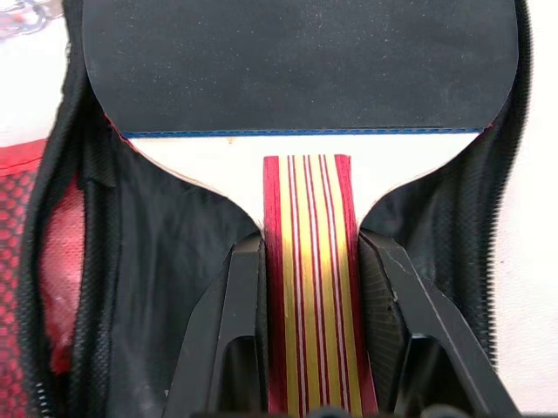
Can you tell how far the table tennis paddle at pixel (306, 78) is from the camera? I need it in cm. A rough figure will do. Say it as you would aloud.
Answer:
eleven centimetres
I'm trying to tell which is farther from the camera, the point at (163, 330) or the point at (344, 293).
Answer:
the point at (163, 330)
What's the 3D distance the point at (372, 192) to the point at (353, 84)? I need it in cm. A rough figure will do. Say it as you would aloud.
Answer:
four centimetres
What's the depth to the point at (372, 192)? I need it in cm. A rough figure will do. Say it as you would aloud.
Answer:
ten centimetres
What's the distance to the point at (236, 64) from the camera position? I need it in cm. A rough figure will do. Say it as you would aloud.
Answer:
eleven centimetres
